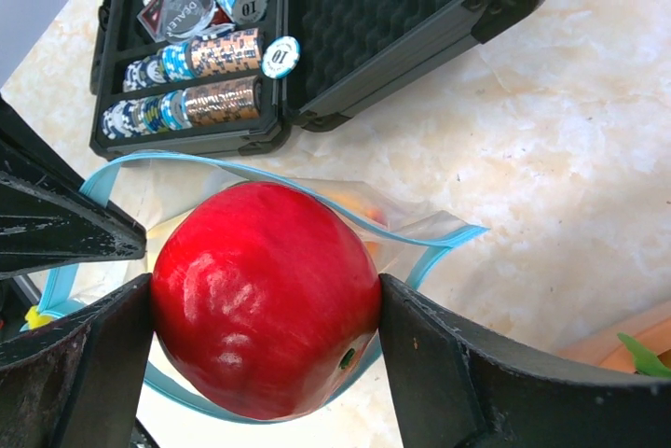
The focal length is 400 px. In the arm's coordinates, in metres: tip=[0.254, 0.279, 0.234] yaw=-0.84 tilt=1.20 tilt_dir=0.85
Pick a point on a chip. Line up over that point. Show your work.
Chip: pixel (280, 56)
Where the gripper would land: (267, 282)
Offset right in the picture ≈ -0.038 m, ignoring height (the point only appears right of the landing spot because of the viewpoint)
Offset up in the picture ≈ 0.230 m
Picture right, in the arm's axes = (cos(yaw), sin(yaw)) = (cos(-0.84), sin(-0.84)) = (0.667, -0.745)
Picture up, in the arm's axes = (-sin(yaw), cos(yaw)) = (0.745, 0.667)
Move = offset right * picture right + offset up * picture up = -0.038 * (0.667, -0.745) + 0.230 * (0.745, 0.667) = (0.146, 0.182) m
Goal = tip + move = (0.254, 0.279) + (0.146, 0.182) = (0.400, 0.461) m
Distance to move = sqrt(0.146^2 + 0.182^2) = 0.233 m
Lined up before the move (within 0.02 m)? 0.233 >= 0.02, so no
